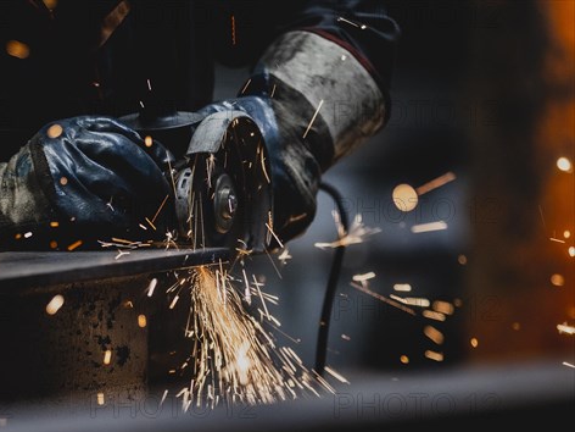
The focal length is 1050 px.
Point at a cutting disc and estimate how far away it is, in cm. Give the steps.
Position in the image: (225, 186)
Endpoints: (225, 112), (227, 247)
Size in pixels = √((227 - 225)² + (247 - 112)²) = 135 px
True size ≈ 13.2 cm
Distance from the camera = focal length × true size / size in pixels = 1050 × 13.2 / 135 = 102.7 cm
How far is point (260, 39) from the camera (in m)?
1.533
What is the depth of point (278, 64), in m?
1.332
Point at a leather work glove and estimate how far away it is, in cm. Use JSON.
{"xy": [49, 194], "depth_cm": 97.8}
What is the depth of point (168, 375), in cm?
110.2
